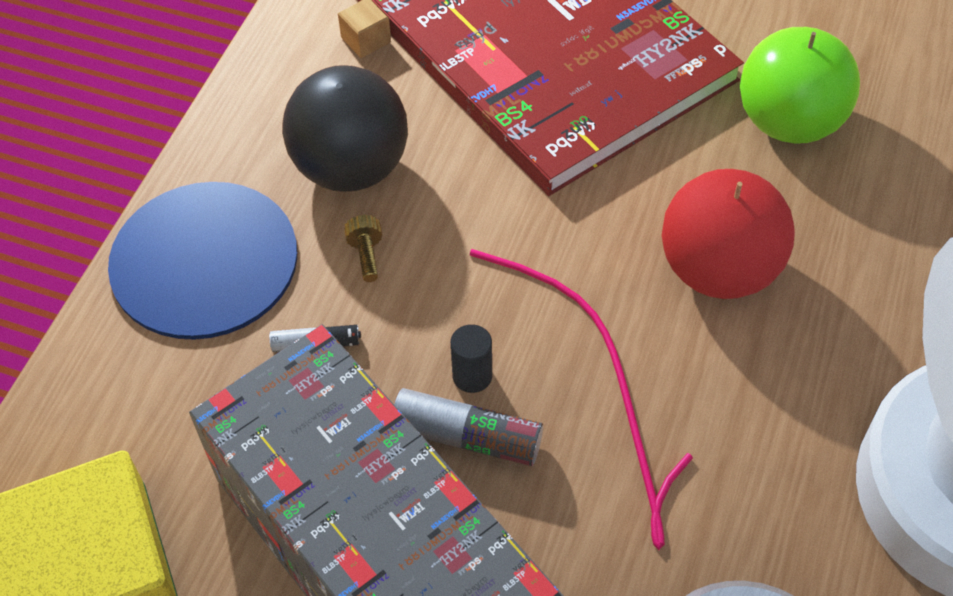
Taking 900 millimetres as the threshold, is the coaster at 202,260 beyond it from the camera? Return a boolean.

false

Please tell me the depth of the ball at 345,128 as seen from the camera. In millimetres, please. Roughly is fine.

666

Quick one: the block at 364,27 or the battery at 471,427, which is farther out from the camera?

block

From where this photo was taken, how far away is the spot at 590,429? In millimetres, please. Roughly is fine.

635

